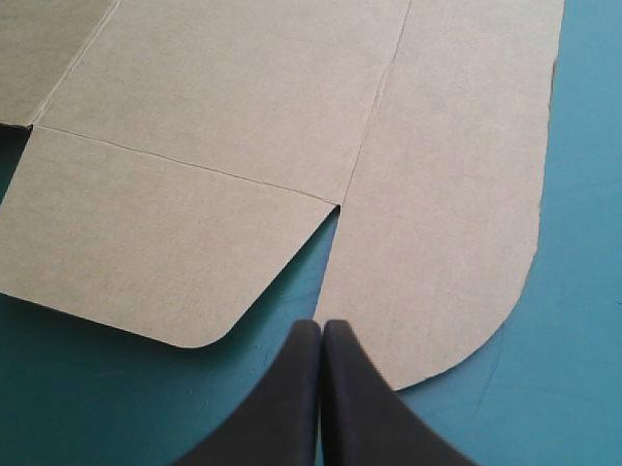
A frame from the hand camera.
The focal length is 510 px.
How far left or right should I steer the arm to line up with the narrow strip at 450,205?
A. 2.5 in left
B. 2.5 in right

B

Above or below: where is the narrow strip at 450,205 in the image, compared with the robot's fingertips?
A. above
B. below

A

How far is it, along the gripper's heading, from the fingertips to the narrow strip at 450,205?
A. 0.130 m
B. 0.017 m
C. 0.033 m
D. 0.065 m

A

